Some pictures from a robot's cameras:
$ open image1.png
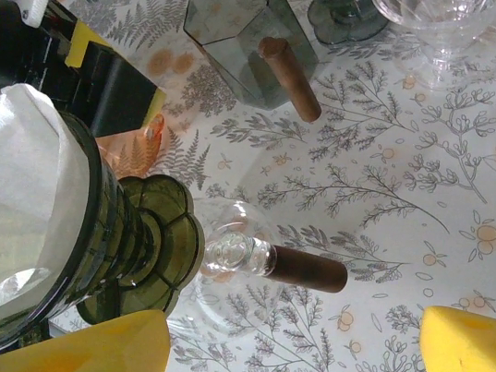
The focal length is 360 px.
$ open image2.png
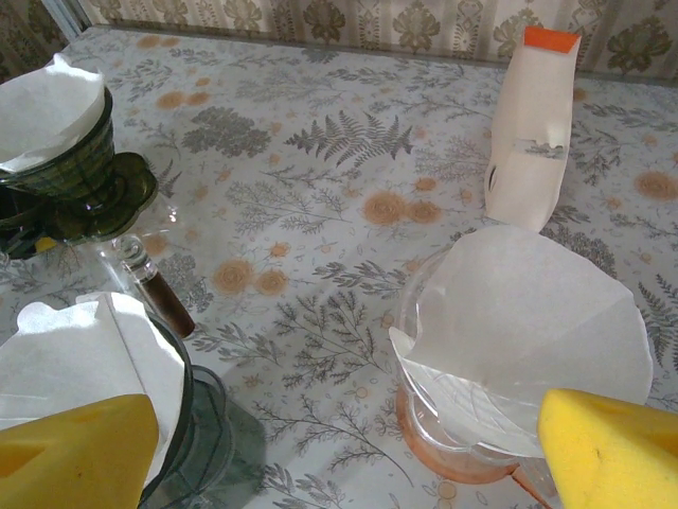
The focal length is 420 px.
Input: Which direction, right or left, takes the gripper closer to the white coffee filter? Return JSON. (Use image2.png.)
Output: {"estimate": "right"}
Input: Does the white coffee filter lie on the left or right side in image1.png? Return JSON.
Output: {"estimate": "left"}
